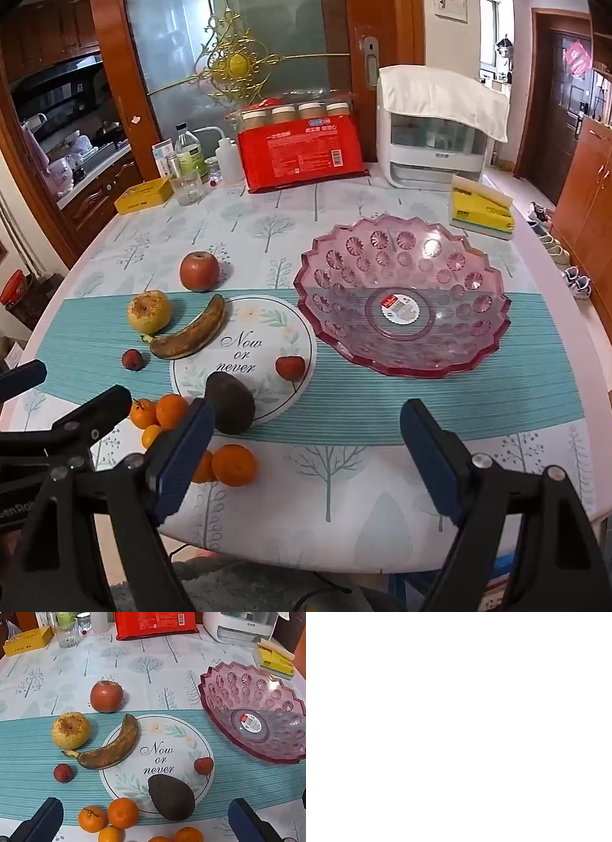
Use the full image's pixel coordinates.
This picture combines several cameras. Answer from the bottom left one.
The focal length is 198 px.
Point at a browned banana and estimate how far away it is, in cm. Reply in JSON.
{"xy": [113, 744], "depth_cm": 32.2}
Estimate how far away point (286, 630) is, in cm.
205.8
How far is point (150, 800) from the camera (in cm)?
30.2
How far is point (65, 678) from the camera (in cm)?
47.0
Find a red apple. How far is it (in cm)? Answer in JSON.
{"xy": [107, 696], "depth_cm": 36.6}
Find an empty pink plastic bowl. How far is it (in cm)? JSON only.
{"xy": [222, 686], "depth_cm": 40.6}
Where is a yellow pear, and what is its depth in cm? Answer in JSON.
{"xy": [71, 731], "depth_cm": 31.5}
